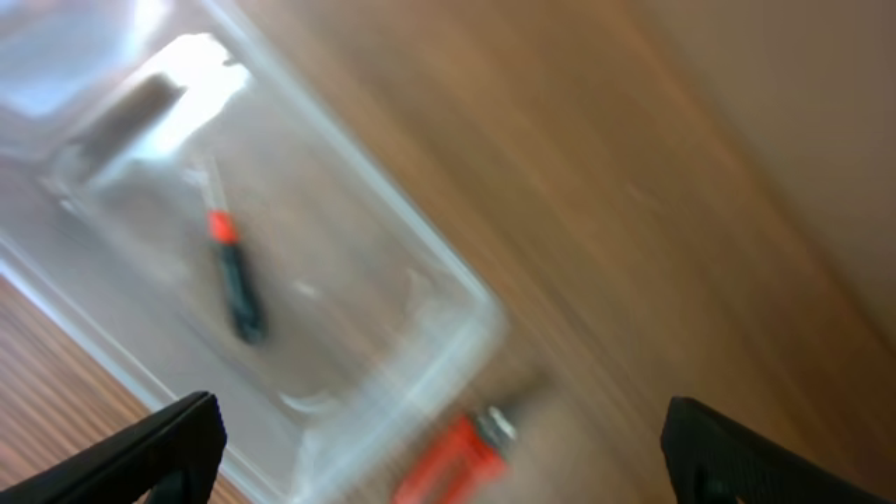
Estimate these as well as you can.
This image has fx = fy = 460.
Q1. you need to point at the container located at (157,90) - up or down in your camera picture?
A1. For pointing at the container, the required shift in the wrist image is up.

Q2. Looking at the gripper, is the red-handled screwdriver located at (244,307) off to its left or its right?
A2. To bring the tool in line with the red-handled screwdriver located at (244,307), nudge it left.

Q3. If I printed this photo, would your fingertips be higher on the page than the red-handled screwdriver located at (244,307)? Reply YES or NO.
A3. NO.

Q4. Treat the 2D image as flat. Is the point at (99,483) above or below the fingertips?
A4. The point at (99,483) appears below the fingertips in the 2D image.

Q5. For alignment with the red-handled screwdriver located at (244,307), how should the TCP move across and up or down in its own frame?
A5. To center the red-handled screwdriver located at (244,307) on the tool axis, the gripper moves 15.6 centimetres left and 11.4 centimetres down.

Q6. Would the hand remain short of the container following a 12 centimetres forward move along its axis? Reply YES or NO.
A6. YES

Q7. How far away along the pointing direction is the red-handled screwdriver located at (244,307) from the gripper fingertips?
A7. In the gripper's forward direction, the gap from the tips to the red-handled screwdriver located at (244,307) measures 22.7 centimetres.

